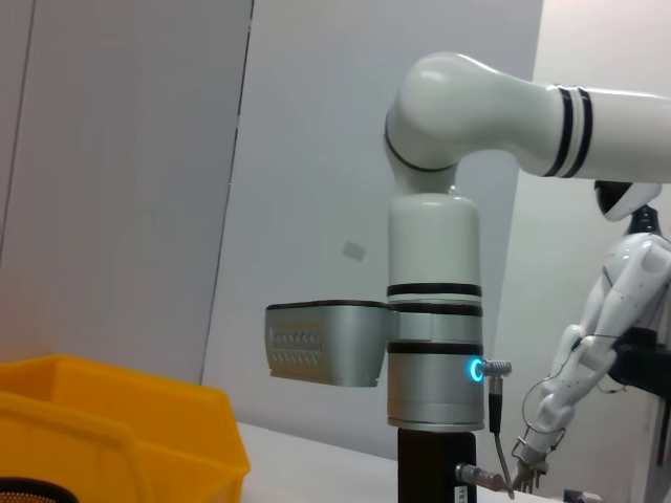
true distance pixel (x=570, y=454) to pixel (x=608, y=429) ... 17 cm.
range to pixel (x=632, y=274) ... 184 cm.
distance between pixel (x=637, y=452) and pixel (x=632, y=274) ... 55 cm.
more distant of pixel (x=570, y=454) / pixel (x=203, y=242) ... Pixel (x=570, y=454).
farther from camera (pixel (x=586, y=51) vs pixel (x=260, y=145)) ... Pixel (x=586, y=51).
more remote of pixel (x=608, y=429) and pixel (x=637, y=452) ... Pixel (x=608, y=429).
